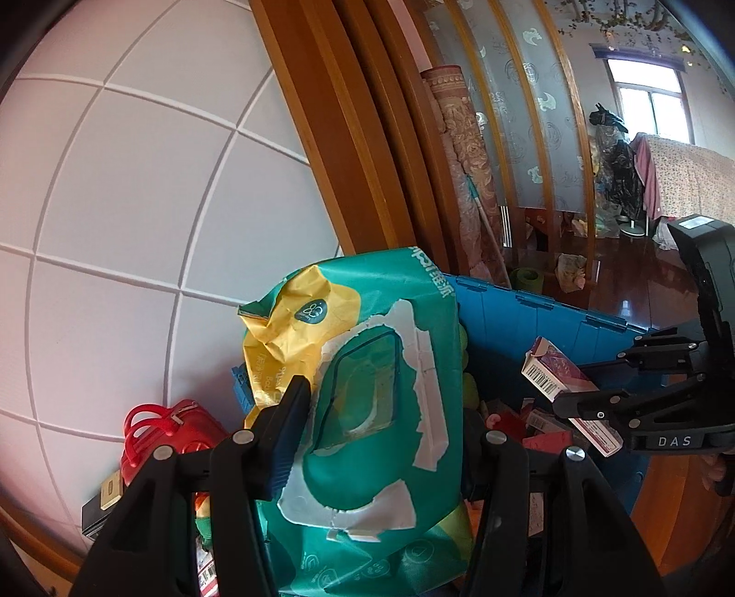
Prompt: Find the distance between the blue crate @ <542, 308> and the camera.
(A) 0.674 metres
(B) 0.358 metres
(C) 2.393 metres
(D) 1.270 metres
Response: B

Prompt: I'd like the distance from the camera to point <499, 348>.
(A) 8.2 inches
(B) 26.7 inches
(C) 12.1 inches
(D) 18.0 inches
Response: D

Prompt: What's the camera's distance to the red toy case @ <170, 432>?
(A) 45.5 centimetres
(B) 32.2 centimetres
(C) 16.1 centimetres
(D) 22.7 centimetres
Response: A

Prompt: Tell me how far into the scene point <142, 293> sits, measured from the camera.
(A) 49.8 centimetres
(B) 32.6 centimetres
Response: A

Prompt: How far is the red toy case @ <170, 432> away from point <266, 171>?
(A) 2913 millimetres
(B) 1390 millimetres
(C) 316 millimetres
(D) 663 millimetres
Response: D

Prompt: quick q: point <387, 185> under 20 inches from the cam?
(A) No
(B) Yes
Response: A

